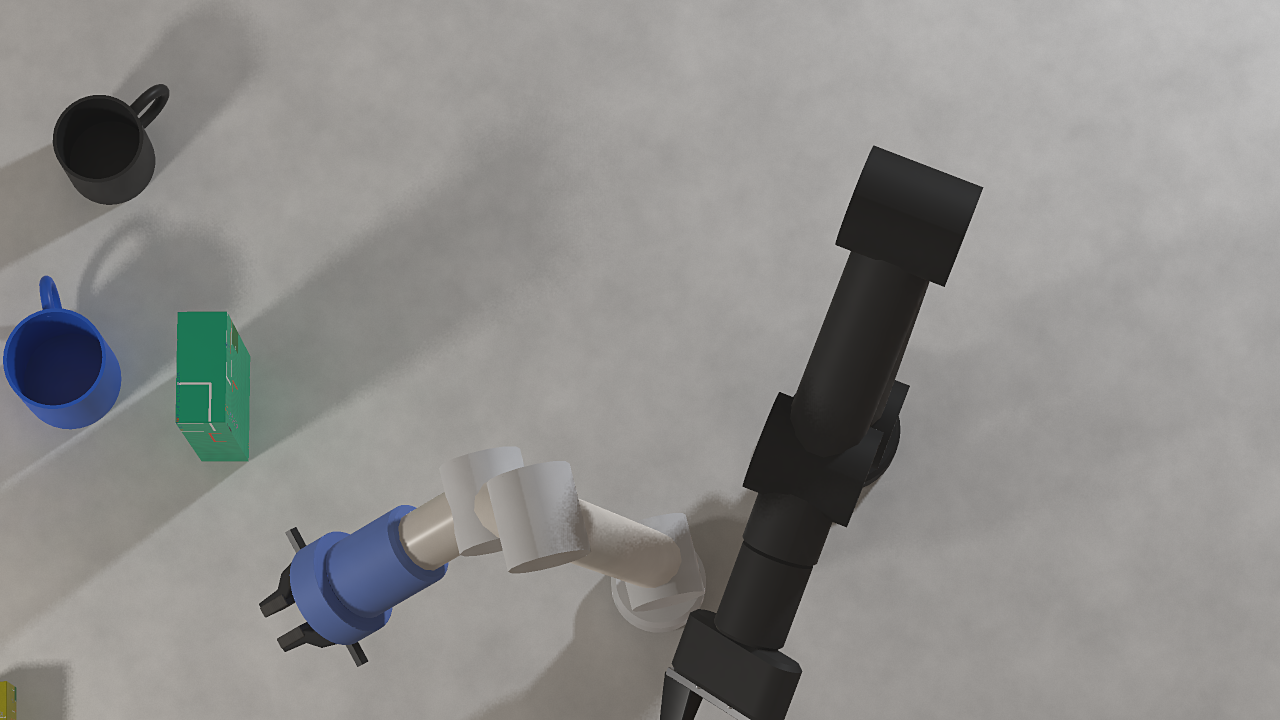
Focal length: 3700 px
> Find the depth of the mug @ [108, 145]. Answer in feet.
Roughly 10.2 feet
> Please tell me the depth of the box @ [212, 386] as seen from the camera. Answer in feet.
Roughly 9.5 feet
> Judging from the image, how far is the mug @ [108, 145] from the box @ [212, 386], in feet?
Roughly 1.0 feet
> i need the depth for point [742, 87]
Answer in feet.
Roughly 10.2 feet
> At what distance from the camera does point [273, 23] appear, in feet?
Roughly 10.3 feet
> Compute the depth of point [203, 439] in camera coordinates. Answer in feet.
Roughly 9.7 feet
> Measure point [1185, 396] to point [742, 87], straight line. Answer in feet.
Roughly 1.5 feet
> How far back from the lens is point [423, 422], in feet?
Roughly 10.1 feet
